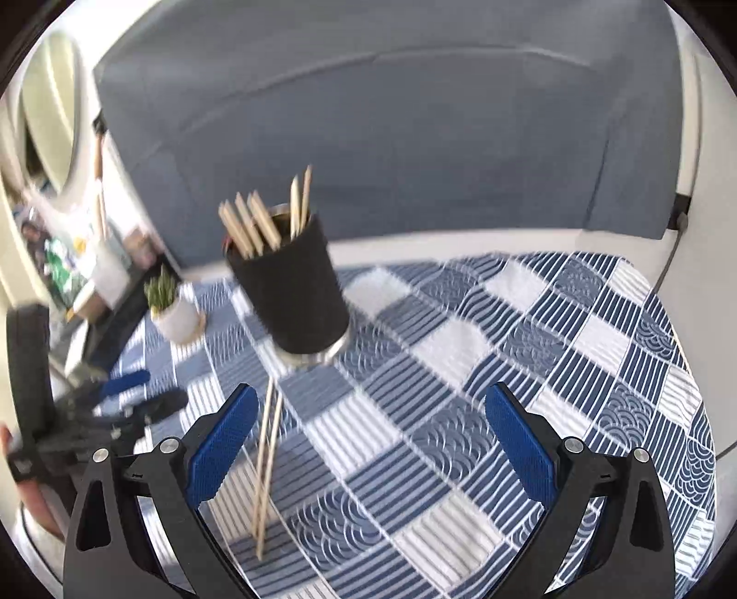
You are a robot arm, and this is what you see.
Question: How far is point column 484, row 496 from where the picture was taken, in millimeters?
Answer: 194 millimeters

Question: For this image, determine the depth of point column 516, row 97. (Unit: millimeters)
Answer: 276 millimeters

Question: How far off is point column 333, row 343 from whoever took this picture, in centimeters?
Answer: 33.6 centimeters

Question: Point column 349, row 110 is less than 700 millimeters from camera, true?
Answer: yes

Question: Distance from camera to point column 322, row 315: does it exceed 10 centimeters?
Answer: yes

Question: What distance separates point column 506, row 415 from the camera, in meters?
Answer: 0.088 meters

